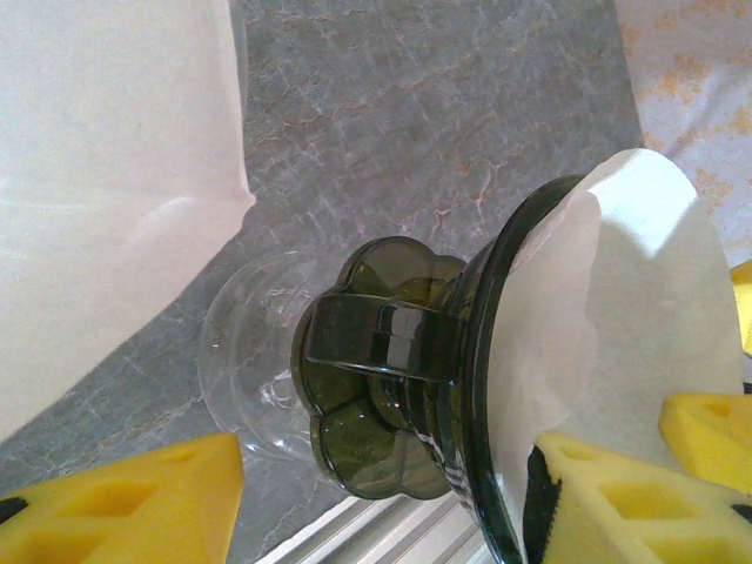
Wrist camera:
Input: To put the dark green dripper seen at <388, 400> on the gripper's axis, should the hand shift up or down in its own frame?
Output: down
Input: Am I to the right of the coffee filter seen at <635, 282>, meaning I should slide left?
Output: No
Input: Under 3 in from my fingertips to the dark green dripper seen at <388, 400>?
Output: Yes
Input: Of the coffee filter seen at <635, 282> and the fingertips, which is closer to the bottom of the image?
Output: The fingertips
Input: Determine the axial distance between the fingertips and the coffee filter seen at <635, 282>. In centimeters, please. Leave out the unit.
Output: 3.3
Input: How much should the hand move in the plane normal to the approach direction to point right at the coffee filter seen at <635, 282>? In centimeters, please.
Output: 6.3 right / 2.3 up
